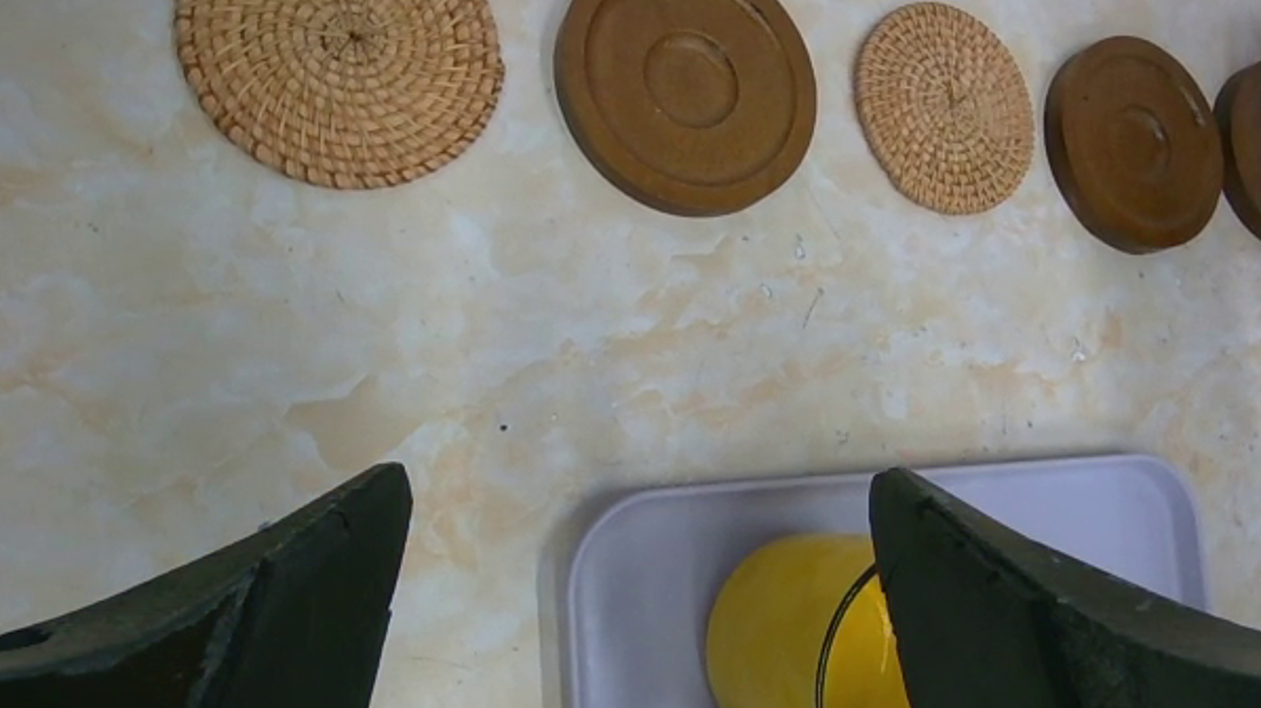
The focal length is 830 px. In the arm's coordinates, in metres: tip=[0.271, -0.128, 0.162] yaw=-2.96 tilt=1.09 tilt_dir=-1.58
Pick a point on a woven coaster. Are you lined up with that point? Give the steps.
Woven coaster: pixel (336, 32)
Spot straight below the gripper: (504, 514)
Gap right in the picture ≈ -0.065 m
Gap up in the picture ≈ 0.165 m
Picture right, in the arm's axes = (cos(yaw), sin(yaw)) = (cos(-2.96), sin(-2.96)) = (-0.984, -0.181)
Picture up, in the arm's axes = (-sin(yaw), cos(yaw)) = (0.181, -0.984)
Move = gap right × picture right + gap up × picture up = -0.065 × (-0.984, -0.181) + 0.165 × (0.181, -0.984) = (0.094, -0.151) m
Goal = tip + move = (0.271, -0.128) + (0.094, -0.151) = (0.365, -0.279) m
Distance to move = √(0.094² + (-0.151)²) = 0.178 m
Lined up (within 0.02 m)? 0.178 ≥ 0.02, so no
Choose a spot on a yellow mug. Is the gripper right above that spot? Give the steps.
Yellow mug: pixel (800, 654)
Spot straight below the gripper: (504, 514)
Gap right in the picture ≈ 0.077 m
Gap up in the picture ≈ -0.042 m
Picture right, in the arm's axes = (cos(yaw), sin(yaw)) = (cos(-2.96), sin(-2.96)) = (-0.984, -0.181)
Picture up, in the arm's axes = (-sin(yaw), cos(yaw)) = (0.181, -0.984)
Move = gap right × picture right + gap up × picture up = 0.077 × (-0.984, -0.181) + (-0.042) × (0.181, -0.984) = (-0.083, 0.027) m
Goal = tip + move = (0.271, -0.128) + (-0.083, 0.027) = (0.188, -0.101) m
Distance to move = √((-0.083)² + 0.027²) = 0.087 m
Lined up (within 0.02 m)? 0.087 ≥ 0.02, so no
